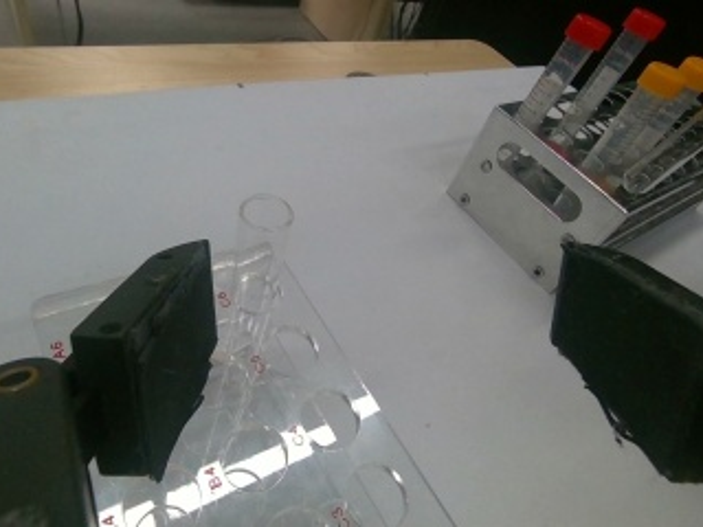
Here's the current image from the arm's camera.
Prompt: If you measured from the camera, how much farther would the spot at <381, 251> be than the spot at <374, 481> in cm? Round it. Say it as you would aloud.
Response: sixteen centimetres

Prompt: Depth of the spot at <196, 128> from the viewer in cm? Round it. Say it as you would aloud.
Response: thirty-two centimetres

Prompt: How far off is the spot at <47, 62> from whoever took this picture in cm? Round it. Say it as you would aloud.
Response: thirty-five centimetres

